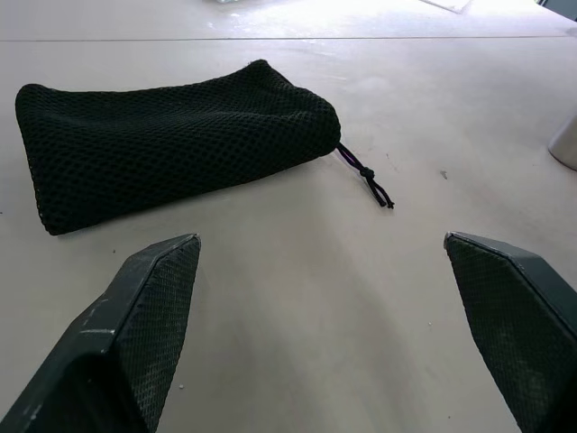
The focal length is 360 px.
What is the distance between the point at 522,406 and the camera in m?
0.069

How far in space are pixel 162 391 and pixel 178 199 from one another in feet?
0.353

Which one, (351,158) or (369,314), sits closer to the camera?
(369,314)

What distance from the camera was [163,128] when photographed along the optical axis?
164 millimetres

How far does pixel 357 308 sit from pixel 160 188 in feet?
0.327

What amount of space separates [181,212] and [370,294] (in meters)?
0.089

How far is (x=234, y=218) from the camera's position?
0.160 m

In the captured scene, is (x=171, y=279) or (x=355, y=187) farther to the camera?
(x=355, y=187)

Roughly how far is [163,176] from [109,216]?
2.9 centimetres

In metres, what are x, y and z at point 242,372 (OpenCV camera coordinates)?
(-0.015, 0.050, 0.116)

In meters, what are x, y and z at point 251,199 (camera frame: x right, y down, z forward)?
(-0.018, -0.009, 0.170)

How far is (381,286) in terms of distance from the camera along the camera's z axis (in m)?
0.151

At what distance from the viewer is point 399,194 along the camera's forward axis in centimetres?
19.6

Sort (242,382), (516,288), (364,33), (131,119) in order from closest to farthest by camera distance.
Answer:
1. (516,288)
2. (242,382)
3. (131,119)
4. (364,33)

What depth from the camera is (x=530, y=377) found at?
66mm

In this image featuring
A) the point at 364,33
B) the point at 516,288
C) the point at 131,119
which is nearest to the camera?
the point at 516,288

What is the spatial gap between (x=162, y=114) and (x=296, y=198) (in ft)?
0.295

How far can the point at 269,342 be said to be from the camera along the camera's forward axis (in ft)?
0.413

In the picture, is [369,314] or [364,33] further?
[364,33]

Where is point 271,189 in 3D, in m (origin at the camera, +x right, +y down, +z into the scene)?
(-0.008, -0.014, 0.178)

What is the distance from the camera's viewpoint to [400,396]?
122 mm

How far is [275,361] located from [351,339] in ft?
0.100

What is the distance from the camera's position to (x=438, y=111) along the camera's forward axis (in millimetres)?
273
